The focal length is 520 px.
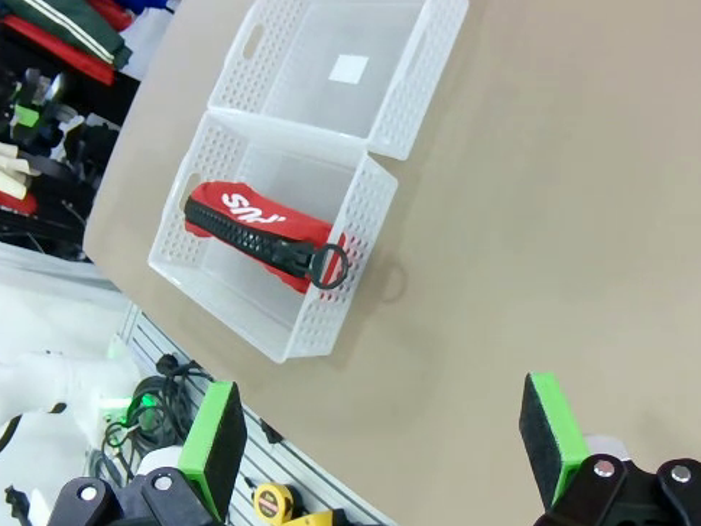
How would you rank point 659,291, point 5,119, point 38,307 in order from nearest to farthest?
1. point 659,291
2. point 5,119
3. point 38,307

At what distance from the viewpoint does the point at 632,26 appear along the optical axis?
392 millimetres

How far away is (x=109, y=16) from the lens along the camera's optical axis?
1.687 meters

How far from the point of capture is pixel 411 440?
45.6 cm

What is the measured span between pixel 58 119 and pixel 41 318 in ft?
2.526

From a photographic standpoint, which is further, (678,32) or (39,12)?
(39,12)

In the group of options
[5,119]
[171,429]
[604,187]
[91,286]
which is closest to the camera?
[604,187]

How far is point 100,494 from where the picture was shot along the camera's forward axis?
8.9 cm

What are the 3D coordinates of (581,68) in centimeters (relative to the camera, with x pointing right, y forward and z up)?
(20.7, 41.8, 17.4)

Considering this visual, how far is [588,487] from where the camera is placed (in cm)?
8.9

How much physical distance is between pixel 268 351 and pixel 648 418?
1.090ft

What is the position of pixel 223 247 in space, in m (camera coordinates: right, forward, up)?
(-0.166, 0.674, 0.019)

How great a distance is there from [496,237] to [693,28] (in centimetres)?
26.4

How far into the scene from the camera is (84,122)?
10.876 ft

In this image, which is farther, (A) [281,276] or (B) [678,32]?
(A) [281,276]

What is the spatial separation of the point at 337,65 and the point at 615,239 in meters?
0.393

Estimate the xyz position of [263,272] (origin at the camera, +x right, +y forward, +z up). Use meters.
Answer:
(-0.103, 0.618, -0.011)

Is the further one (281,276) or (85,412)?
(85,412)

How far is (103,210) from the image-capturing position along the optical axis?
937mm

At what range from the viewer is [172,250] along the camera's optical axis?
0.664 m

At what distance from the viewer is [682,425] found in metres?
0.318

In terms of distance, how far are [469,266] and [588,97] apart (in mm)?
185

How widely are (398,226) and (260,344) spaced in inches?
6.89
